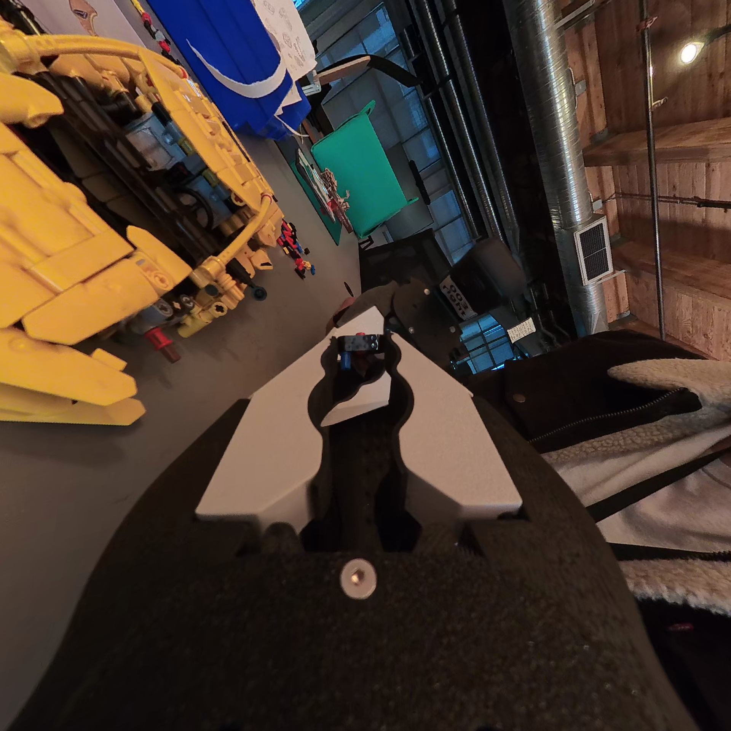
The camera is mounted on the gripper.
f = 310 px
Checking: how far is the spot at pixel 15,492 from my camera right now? About 8.4 centimeters
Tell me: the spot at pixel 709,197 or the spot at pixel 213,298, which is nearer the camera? The spot at pixel 213,298
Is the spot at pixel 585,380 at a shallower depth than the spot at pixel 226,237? No
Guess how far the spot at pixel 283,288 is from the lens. About 32.3 centimeters
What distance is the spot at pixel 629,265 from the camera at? About 359.3 centimeters
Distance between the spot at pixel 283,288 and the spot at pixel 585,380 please About 37.4 centimeters
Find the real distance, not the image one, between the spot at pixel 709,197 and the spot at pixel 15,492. About 440.1 centimeters
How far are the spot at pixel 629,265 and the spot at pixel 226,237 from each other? About 477.8 centimeters
